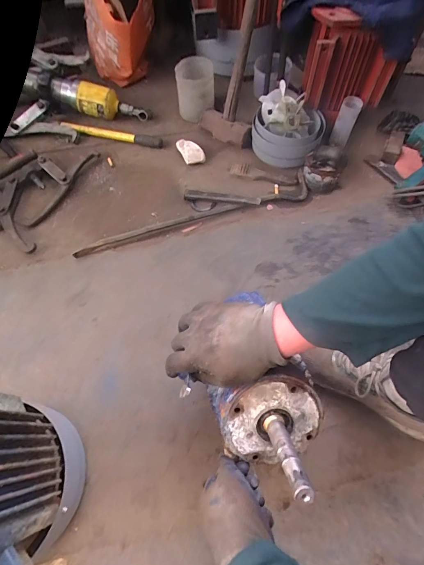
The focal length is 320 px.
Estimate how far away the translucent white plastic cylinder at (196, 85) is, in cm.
96.1
